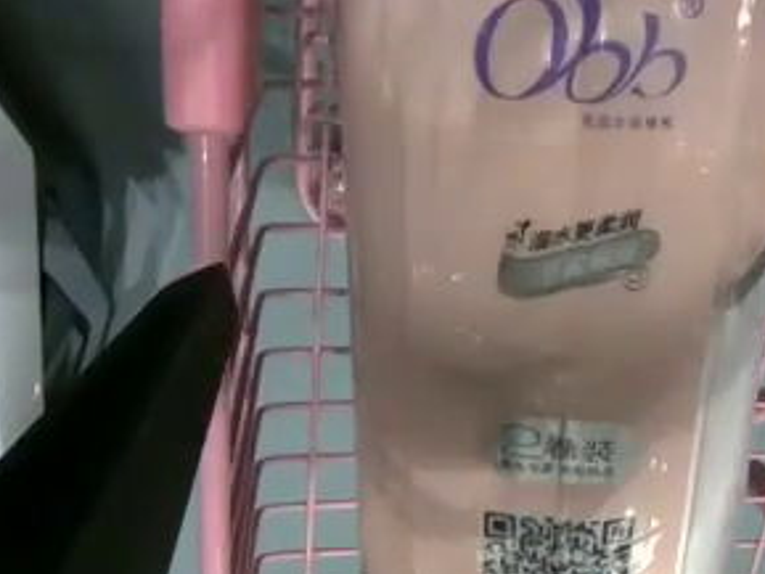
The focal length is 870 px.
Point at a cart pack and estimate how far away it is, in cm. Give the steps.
Pixel: (551, 379)
Opposite edges: (353, 312), (763, 312)
Span in the image = 763 − 353 = 410 px
Real span ≈ 7.0 cm
Distance from the camera = focal length × real span / span in the image = 870 × 7.0 / 410 = 14.9 cm
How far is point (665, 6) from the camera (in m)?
0.115
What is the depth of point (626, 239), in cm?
12.8
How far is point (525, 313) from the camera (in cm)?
13.3
